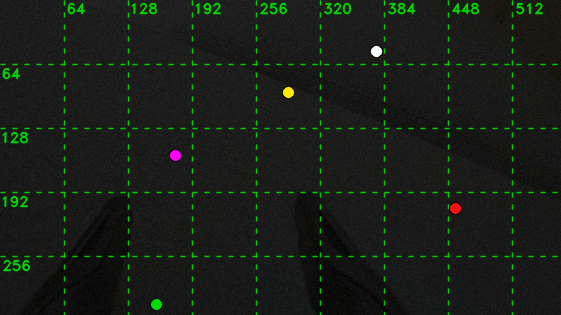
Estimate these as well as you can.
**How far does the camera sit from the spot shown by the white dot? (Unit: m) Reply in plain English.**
About 0.474 meters.

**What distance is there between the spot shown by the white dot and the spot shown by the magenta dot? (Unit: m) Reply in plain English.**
Estimated: 0.374 meters.

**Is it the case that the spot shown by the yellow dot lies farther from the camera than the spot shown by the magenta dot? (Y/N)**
Y

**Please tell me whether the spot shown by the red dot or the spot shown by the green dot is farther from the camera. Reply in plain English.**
The spot shown by the red dot sits farther back.

